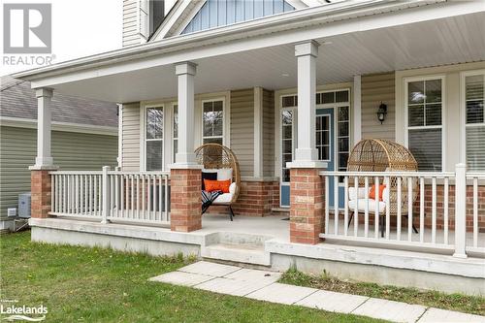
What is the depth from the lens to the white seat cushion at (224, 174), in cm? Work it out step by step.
Opposite edges: (217, 174), (232, 174)
Real span across the view ≈ 28.4 cm
Span in pixels = 232 - 217 = 15 px
Focal length ≈ 420 px
Depth = focal length × real span / span in pixels = 420 × 28.4 / 15 = 795.2 cm
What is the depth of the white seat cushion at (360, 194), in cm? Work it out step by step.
Opposite edges: (348, 192), (368, 192)
Real span across the view ≈ 28.3 cm
Span in pixels = 368 - 348 = 20 px
Depth = focal length × real span / span in pixels = 420 × 28.3 / 20 = 594.3 cm
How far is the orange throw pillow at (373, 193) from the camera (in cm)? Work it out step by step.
Opposite edges: (383, 184), (379, 201)
Real span across the view ≈ 24.2 cm
Span in pixels = √((383 - 379)² + (201 - 184)²) = 17 px
Depth = focal length × real span / span in pixels = 420 × 24.2 / 17 = 597.9 cm
